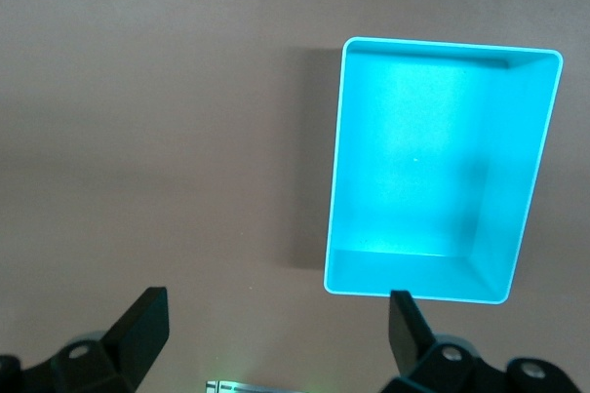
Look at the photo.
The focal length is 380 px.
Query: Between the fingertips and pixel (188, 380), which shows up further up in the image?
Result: the fingertips
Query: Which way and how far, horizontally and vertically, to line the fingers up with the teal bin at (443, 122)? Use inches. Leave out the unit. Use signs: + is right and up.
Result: (8.0, 2.8)
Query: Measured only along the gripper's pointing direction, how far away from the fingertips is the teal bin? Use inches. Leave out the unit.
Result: 14.7
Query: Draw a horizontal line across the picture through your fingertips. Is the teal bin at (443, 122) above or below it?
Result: above
